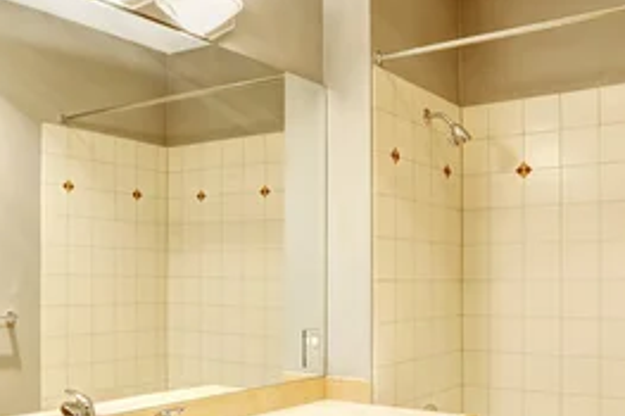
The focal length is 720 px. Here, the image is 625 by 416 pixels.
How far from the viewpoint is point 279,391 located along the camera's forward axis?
2356 mm

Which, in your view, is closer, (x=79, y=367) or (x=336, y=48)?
(x=79, y=367)

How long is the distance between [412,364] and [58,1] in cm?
172

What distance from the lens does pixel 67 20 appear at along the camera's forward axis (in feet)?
6.10

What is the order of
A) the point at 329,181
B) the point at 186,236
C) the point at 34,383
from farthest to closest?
the point at 329,181 > the point at 186,236 > the point at 34,383

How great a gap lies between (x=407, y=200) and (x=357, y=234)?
30 cm

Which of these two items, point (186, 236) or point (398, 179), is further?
point (398, 179)

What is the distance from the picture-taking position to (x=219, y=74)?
2305 mm

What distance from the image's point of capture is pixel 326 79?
269 centimetres

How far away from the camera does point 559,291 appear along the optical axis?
2.90m

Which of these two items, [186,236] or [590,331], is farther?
[590,331]

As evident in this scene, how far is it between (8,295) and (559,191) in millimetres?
2136

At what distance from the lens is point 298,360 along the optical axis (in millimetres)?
2483

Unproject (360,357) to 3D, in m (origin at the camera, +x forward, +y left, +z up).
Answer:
(2.49, -0.17, -0.53)

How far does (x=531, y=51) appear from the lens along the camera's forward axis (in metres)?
3.04

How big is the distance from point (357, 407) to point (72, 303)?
103cm

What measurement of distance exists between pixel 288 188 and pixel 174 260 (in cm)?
56

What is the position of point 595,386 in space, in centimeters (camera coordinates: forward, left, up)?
(277, -110, -70)

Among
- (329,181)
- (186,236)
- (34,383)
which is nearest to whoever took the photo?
(34,383)

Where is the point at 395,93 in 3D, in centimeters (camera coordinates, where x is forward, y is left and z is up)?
(272, -30, 41)

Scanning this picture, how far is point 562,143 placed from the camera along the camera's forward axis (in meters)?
2.93

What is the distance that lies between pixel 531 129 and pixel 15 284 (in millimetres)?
2134

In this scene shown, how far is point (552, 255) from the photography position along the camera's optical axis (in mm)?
2923
